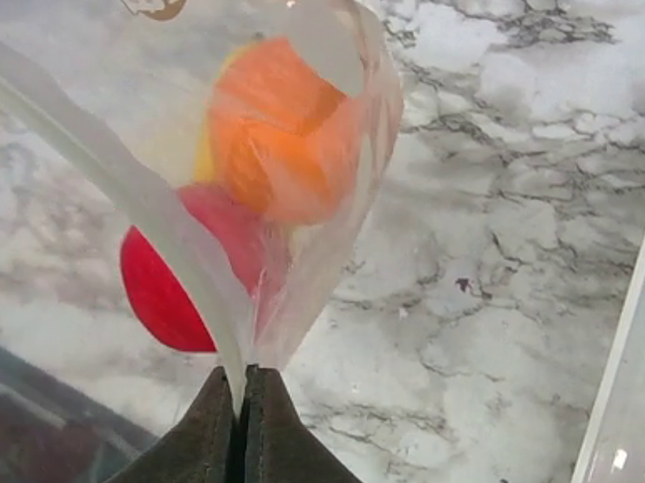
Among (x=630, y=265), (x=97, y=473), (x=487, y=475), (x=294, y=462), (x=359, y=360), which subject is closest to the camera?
(x=294, y=462)

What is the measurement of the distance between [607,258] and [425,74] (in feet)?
0.550

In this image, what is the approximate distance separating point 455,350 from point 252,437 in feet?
1.181

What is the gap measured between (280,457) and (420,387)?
374 millimetres

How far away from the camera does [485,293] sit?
434mm

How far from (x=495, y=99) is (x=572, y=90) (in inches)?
1.79

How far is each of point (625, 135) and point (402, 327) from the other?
0.596 feet

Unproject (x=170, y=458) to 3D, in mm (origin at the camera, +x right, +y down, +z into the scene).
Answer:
(-21, 30, 88)

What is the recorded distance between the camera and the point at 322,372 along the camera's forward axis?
47.7 cm

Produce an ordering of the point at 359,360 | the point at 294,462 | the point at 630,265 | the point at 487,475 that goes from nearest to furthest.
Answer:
1. the point at 294,462
2. the point at 630,265
3. the point at 487,475
4. the point at 359,360

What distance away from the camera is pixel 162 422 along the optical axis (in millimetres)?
534

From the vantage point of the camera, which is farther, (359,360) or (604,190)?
(359,360)

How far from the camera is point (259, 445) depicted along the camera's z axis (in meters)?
0.093

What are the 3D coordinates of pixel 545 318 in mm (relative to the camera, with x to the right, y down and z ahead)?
(141, 50, 420)

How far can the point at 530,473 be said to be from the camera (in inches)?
16.51

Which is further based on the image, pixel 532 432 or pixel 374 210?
pixel 374 210

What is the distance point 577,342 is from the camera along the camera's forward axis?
0.412 meters

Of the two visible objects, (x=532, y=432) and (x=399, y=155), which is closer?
(x=532, y=432)

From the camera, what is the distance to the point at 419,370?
45.0cm

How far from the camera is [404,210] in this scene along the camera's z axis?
457 mm

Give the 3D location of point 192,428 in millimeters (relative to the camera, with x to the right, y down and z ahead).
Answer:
(-21, 30, 100)

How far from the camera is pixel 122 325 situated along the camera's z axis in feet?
1.814

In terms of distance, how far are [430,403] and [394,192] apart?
0.148 meters
